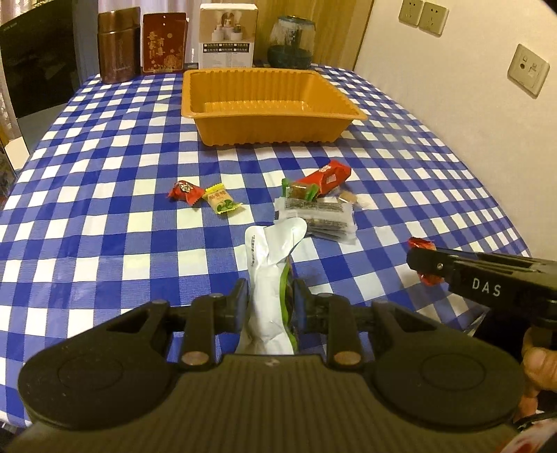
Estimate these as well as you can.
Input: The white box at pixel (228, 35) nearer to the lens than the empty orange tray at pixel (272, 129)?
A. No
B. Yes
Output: A
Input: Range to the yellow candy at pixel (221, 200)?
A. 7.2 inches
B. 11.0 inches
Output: B
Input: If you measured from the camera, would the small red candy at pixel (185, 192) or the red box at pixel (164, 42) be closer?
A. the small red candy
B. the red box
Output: A
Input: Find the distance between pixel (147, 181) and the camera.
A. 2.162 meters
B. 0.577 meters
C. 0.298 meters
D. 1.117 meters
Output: C
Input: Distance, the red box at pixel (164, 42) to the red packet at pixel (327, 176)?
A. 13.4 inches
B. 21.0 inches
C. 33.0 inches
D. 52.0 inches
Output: B
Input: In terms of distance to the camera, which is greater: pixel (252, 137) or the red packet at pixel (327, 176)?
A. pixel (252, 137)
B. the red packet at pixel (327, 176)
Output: A
